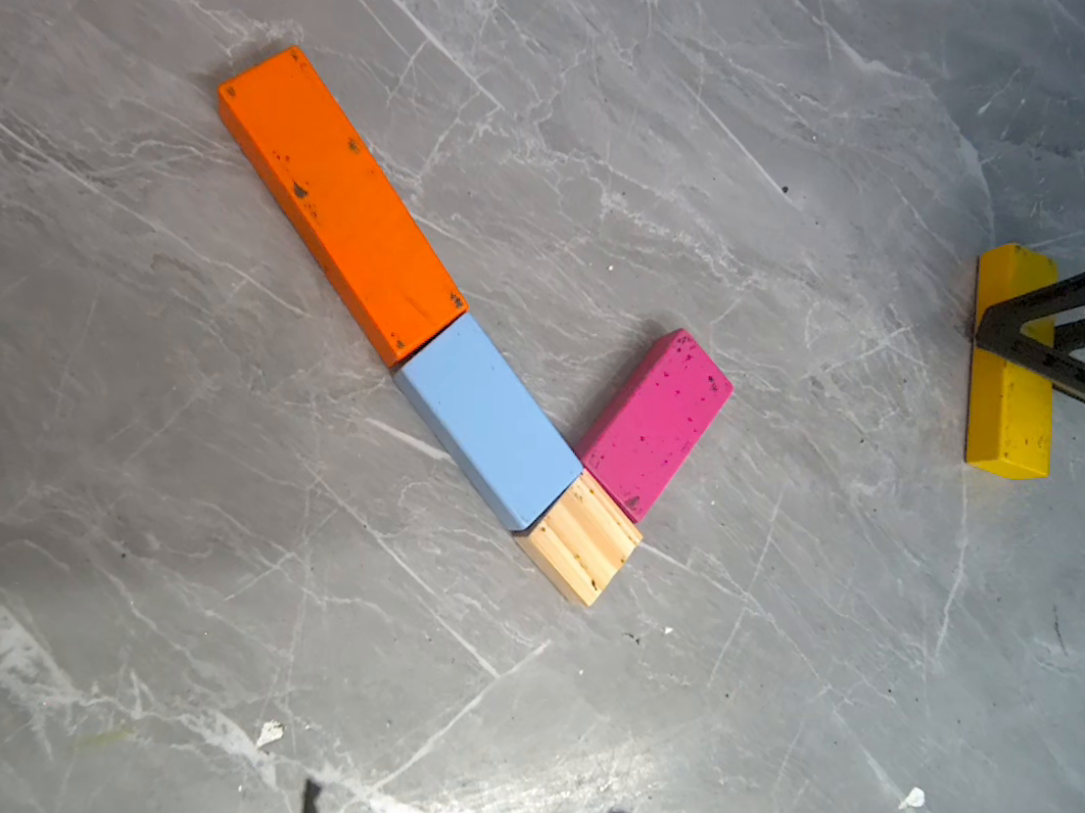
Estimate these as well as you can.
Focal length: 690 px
The true width of the pink block seen at (655, 421) is three centimetres.
The physical length of the pink block seen at (655, 421) comes to roughly six centimetres.
The direct distance between the pink block seen at (655, 421) and the orange block seen at (343, 202) works out to twelve centimetres.
